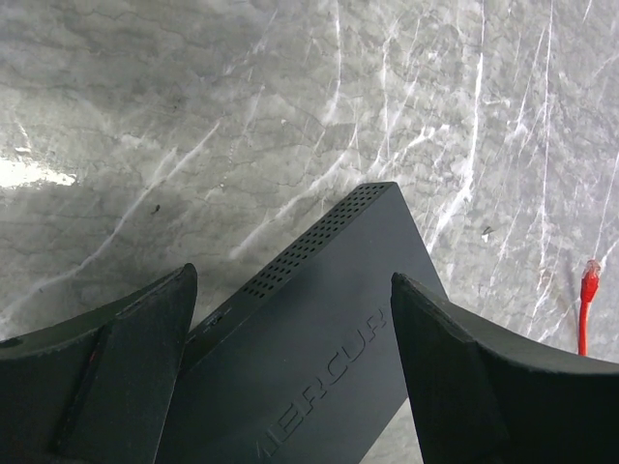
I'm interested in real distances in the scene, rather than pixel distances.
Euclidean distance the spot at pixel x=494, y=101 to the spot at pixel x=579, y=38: 0.161 meters
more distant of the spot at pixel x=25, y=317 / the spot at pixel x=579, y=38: The spot at pixel x=579, y=38
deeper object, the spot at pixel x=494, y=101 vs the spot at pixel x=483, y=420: The spot at pixel x=494, y=101
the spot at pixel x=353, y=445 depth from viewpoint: 0.176 meters
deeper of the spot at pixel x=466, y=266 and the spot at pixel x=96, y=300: The spot at pixel x=466, y=266
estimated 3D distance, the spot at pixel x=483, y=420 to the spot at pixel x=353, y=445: 0.121 meters
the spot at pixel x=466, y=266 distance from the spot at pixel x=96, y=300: 0.226 meters
